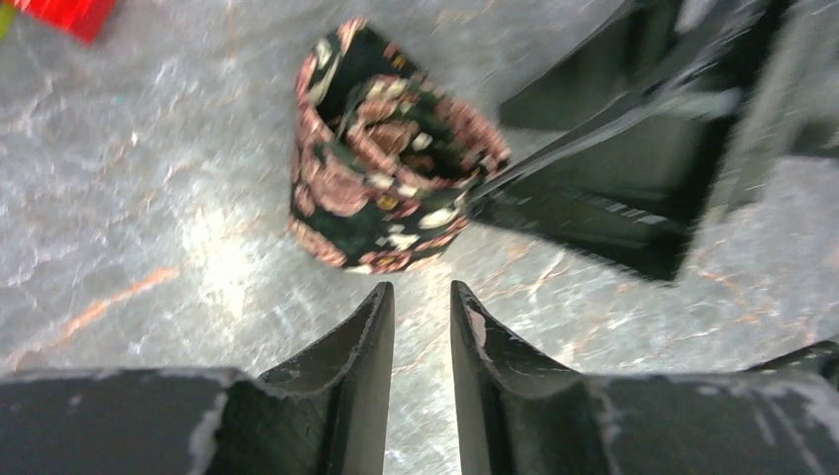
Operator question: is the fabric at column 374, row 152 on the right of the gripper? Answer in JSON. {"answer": false}
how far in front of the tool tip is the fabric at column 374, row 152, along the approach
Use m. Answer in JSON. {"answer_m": 0.042}
